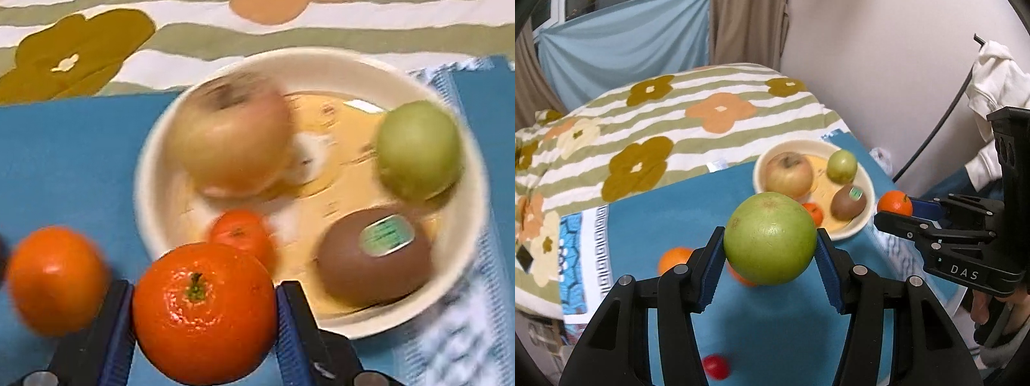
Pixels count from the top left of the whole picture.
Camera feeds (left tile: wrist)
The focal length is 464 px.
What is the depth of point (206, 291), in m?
0.101
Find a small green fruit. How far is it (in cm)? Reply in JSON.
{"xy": [417, 151], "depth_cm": 23.3}
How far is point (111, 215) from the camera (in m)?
0.299
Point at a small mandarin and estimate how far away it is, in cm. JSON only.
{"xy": [243, 234], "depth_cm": 23.4}
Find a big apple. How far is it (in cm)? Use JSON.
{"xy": [233, 134], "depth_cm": 23.7}
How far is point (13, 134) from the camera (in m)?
0.365
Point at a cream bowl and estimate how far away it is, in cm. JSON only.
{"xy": [152, 223], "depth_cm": 24.8}
